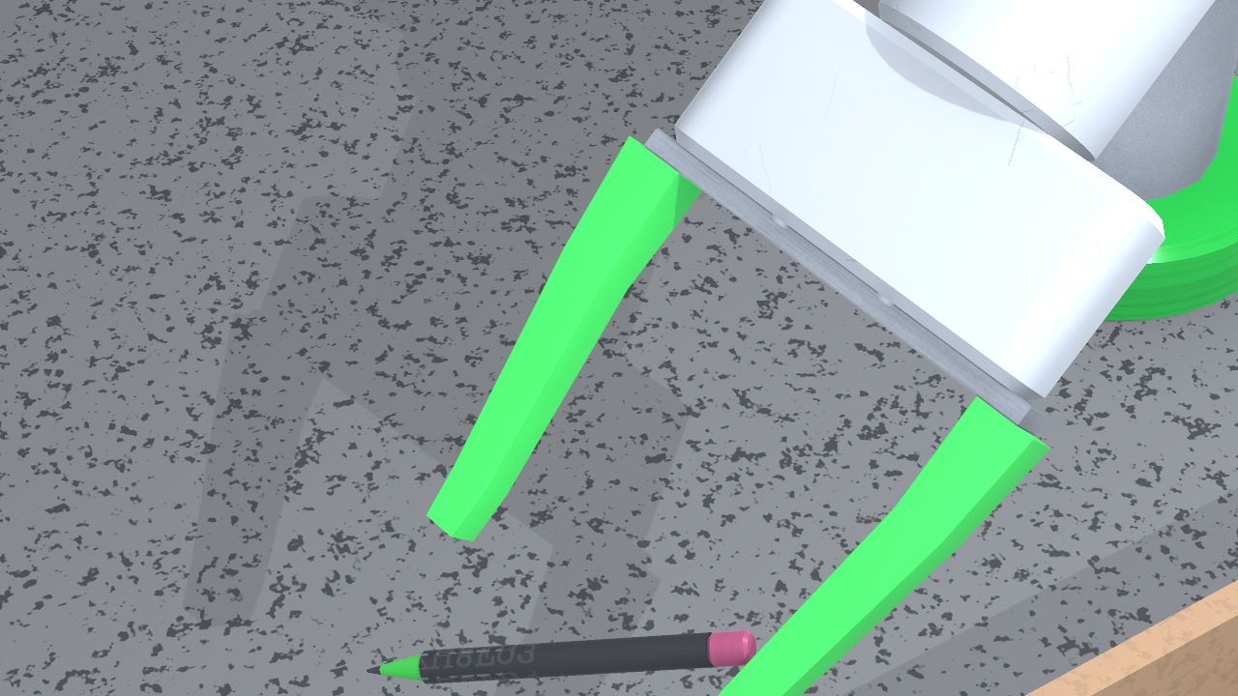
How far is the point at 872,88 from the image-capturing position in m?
0.587

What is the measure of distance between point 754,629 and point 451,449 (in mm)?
130

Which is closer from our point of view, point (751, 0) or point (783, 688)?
point (783, 688)

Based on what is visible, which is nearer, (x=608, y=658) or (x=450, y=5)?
(x=608, y=658)

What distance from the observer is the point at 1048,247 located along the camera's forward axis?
1.850 ft

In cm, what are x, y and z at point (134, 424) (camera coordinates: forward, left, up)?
(83.8, 16.9, -2.7)

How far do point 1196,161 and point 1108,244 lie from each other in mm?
328

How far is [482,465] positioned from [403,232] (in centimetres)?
30.6

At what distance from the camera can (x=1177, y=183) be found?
34.36 inches

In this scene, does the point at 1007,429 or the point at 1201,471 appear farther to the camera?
the point at 1201,471

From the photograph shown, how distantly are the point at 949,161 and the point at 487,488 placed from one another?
0.478 ft

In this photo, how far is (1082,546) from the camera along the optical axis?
79.6 cm

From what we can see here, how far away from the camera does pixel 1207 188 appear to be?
87.7 centimetres

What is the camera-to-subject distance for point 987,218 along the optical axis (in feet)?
1.872

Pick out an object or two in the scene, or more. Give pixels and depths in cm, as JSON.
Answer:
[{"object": "pen", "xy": [575, 657], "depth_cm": 60.6}]

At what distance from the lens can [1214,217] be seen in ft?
2.838

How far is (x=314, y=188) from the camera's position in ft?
3.063

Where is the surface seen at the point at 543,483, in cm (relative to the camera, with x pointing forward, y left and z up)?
(81.7, 2.6, -4.6)
